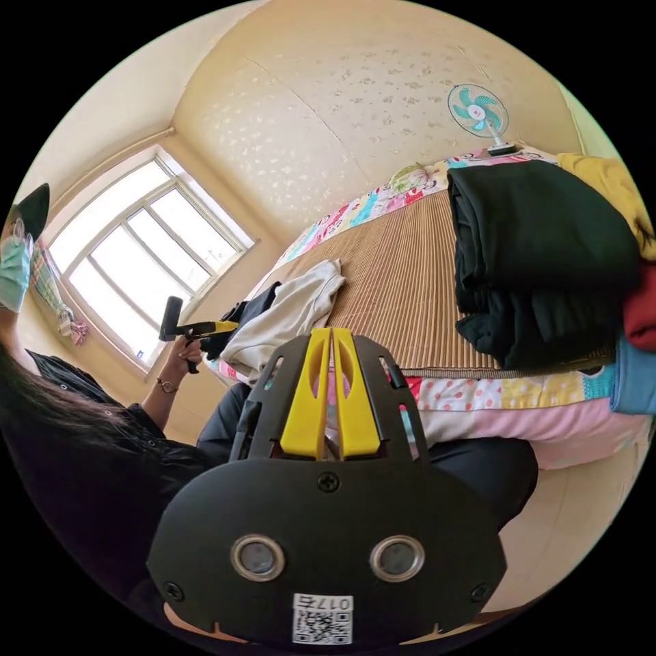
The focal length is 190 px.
Give me the range from the camera to the spot at pixel x=229, y=195. Use meters. Answer in JSON. Answer: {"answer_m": 1.92}
What distance separates the spot at pixel x=405, y=181 from the spot at pixel x=363, y=190, in meters? Answer in JSON. Answer: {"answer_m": 0.65}
Range to the spot at pixel x=363, y=190, in meters? Answer in JSON. Answer: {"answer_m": 1.55}
Is it the case that the spot at pixel x=405, y=181 is closer to the camera than the spot at pixel x=237, y=285? Answer in JSON. Answer: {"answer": true}
